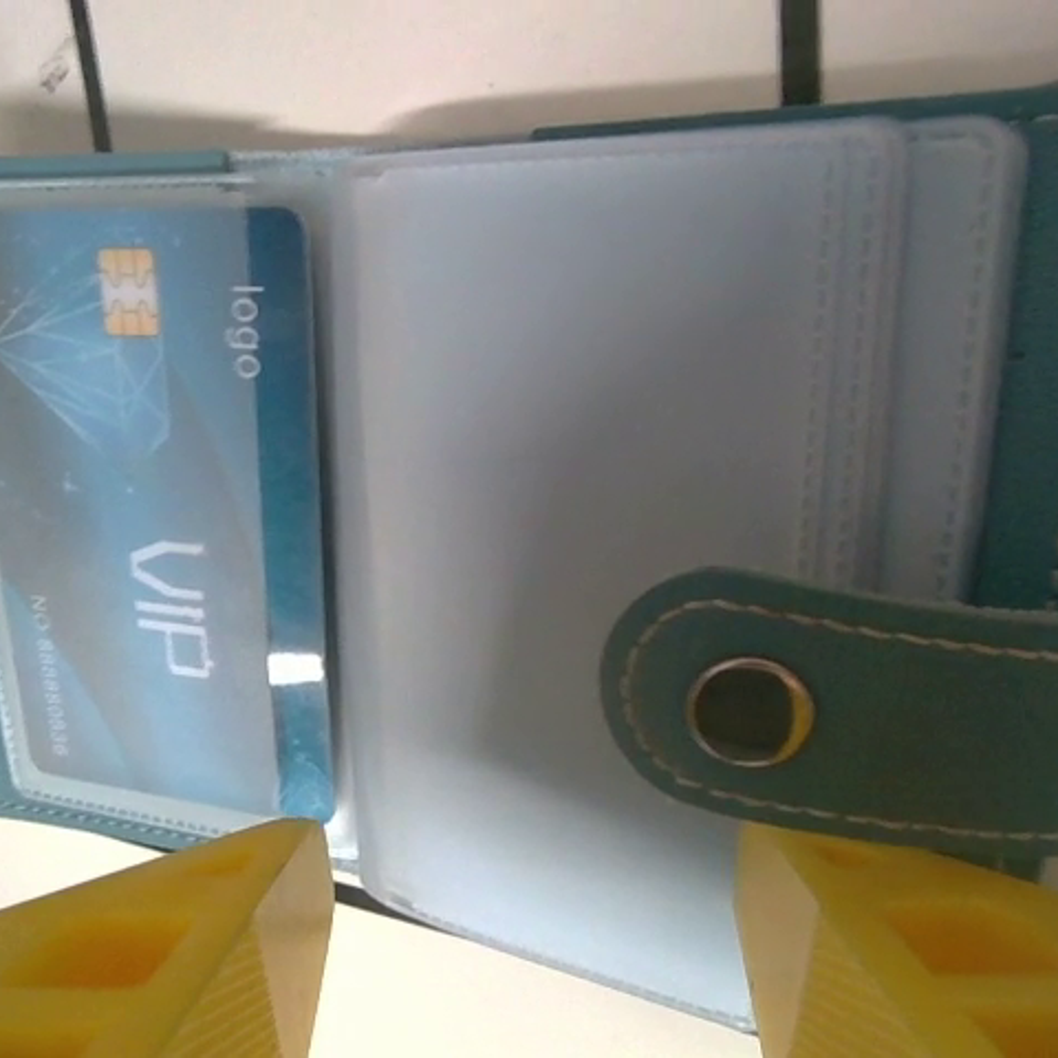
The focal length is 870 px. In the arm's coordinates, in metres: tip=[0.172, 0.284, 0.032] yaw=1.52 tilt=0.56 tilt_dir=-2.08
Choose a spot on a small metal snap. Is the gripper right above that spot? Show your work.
Small metal snap: at (746, 706)
Spot straight below the gripper: (576, 812)
Offset right in the image ≈ 0.023 m
Offset up in the image ≈ 0.024 m
Image right, in the arm's axes = (cos(yaw), sin(yaw)) = (cos(1.52), sin(1.52)) = (0.051, 0.999)
Image up, in the arm's axes = (-sin(yaw), cos(yaw)) = (-0.999, 0.051)
Move = offset right × image right + offset up × image up = 0.023 × (0.051, 0.999) + 0.024 × (-0.999, 0.051) = (-0.023, 0.024) m
Goal = tip + move = (0.172, 0.284) + (-0.023, 0.024) = (0.149, 0.308) m
Length of the move = √((-0.023)² + 0.024²) = 0.033 m
Lined up (within 0.02 m)? 0.033 ≥ 0.02, so no
